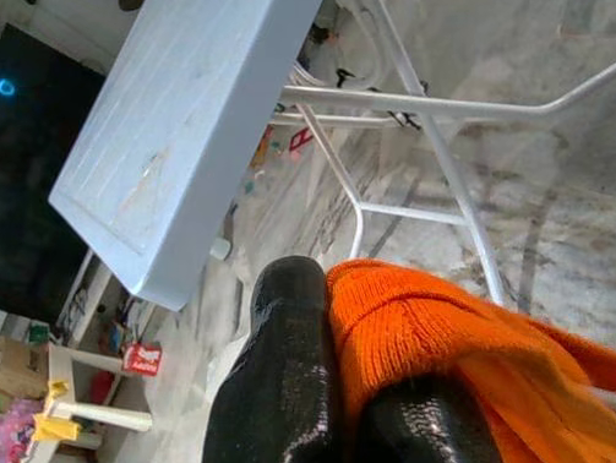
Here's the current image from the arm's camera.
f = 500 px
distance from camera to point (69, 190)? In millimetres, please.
838 mm
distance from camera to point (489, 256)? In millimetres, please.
857 mm
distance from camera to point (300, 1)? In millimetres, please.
417 mm
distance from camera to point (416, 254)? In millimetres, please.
1112 mm
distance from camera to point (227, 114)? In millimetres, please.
398 mm
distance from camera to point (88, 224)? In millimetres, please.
625 mm
